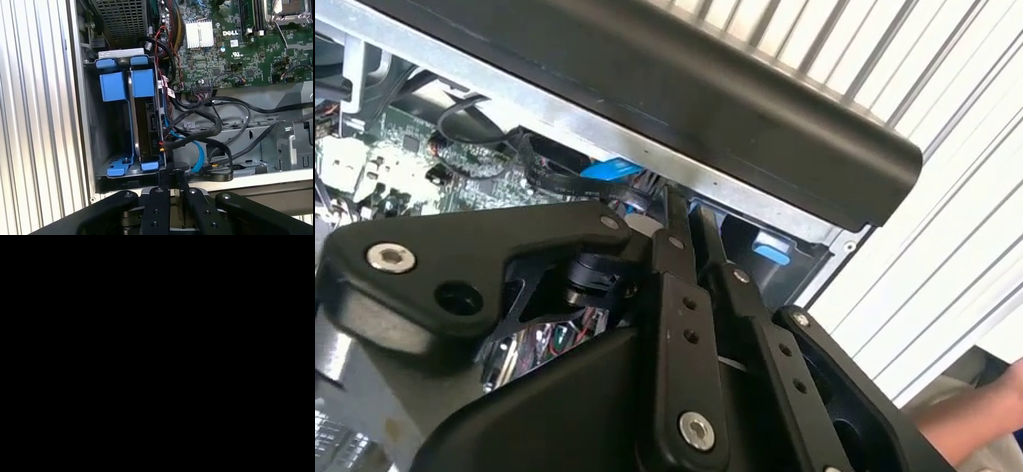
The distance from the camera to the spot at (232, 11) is 33 centimetres.
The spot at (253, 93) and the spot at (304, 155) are 13 centimetres apart.
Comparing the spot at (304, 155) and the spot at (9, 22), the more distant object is the spot at (9, 22).
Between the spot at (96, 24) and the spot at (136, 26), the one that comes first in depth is the spot at (96, 24).
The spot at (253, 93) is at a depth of 34 centimetres.
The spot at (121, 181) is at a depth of 18 centimetres.
